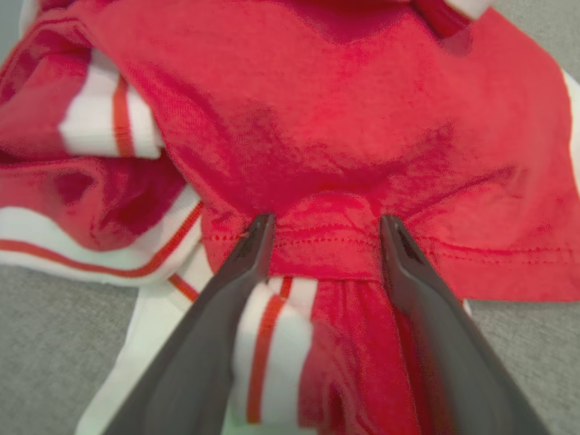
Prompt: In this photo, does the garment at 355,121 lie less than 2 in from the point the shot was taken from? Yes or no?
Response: no

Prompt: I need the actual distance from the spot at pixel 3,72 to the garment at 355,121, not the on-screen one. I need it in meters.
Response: I get 0.122 m.

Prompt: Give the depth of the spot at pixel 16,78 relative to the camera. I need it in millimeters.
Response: 103 mm from the camera.

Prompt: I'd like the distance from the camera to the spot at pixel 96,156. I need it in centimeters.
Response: Looks like 9.0 cm.

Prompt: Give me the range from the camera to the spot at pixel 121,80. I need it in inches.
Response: The spot at pixel 121,80 sits about 3.5 in away.

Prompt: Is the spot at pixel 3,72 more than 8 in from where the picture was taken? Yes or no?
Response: no

